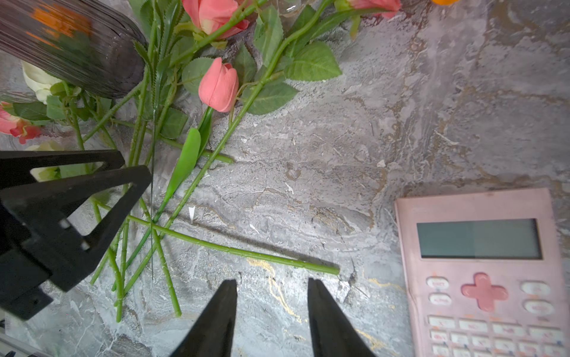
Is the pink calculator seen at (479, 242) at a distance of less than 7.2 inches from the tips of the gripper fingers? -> yes
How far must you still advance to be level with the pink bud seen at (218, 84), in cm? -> around 14.4 centimeters
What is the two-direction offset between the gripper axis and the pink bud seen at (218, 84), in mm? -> 55 millimeters left; 75 millimeters up
